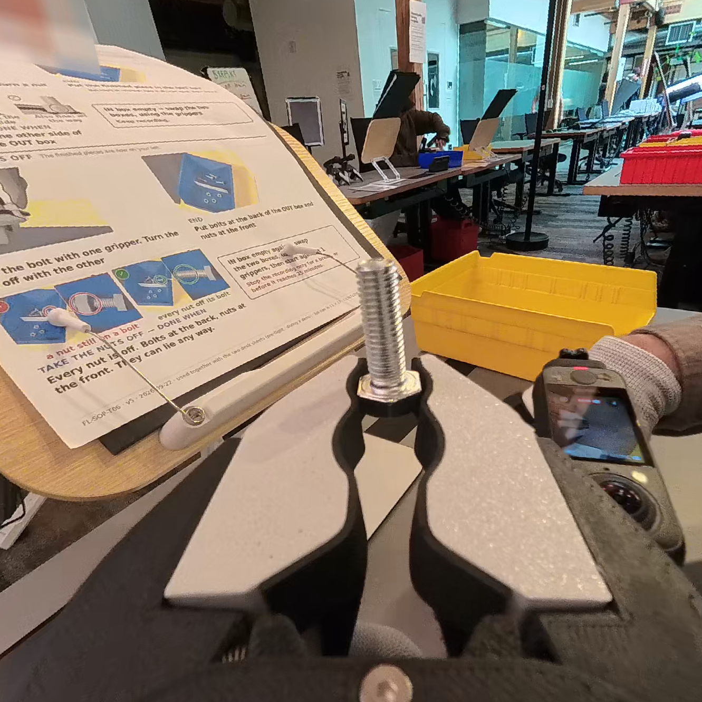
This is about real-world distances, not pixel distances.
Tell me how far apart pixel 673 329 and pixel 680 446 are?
22.3cm

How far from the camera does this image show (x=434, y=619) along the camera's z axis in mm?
282

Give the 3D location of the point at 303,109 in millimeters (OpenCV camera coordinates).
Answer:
(-341, -1804, 3533)

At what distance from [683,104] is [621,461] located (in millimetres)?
4496

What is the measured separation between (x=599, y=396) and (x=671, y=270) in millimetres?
1845

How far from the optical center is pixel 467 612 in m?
0.06

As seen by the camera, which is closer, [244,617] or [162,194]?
[244,617]

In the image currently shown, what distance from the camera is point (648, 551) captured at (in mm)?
62

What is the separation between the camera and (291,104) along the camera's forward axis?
11.522 ft

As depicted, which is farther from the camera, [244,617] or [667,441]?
[667,441]

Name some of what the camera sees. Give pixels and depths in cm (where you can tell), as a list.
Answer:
- bolt [382, 326]: 10.1 cm
- stand [46, 463]: 21.4 cm
- bin [534, 309]

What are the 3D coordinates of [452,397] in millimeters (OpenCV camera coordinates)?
(26, 12, 105)

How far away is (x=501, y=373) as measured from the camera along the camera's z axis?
0.57m

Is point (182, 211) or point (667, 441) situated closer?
point (182, 211)

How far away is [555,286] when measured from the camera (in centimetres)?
66.1

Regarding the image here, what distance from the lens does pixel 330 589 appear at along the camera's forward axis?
0.220 ft

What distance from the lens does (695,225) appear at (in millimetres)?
1520

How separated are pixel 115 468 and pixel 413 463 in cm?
28.2
